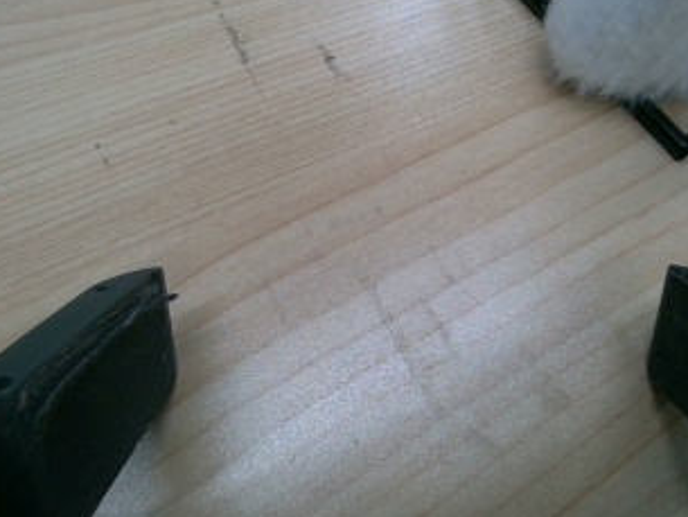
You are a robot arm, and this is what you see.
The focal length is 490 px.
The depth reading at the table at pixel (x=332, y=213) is one hundred sixteen millimetres.
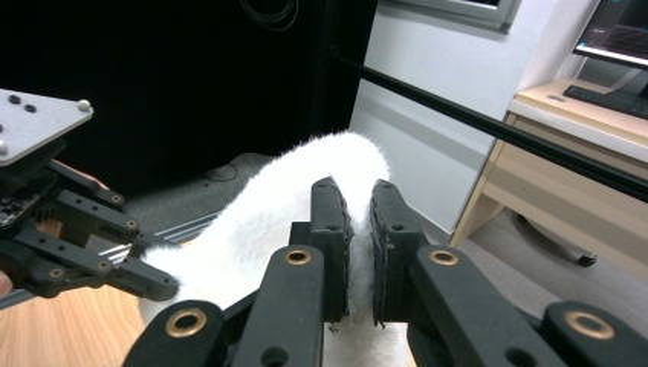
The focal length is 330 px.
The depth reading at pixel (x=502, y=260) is one thousand four hundred ninety-three millimetres.
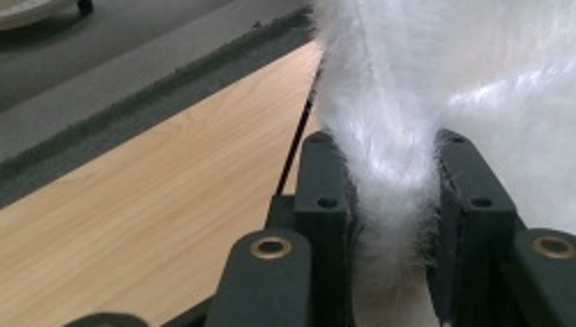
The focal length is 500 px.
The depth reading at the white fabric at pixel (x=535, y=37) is ninety-nine millimetres.
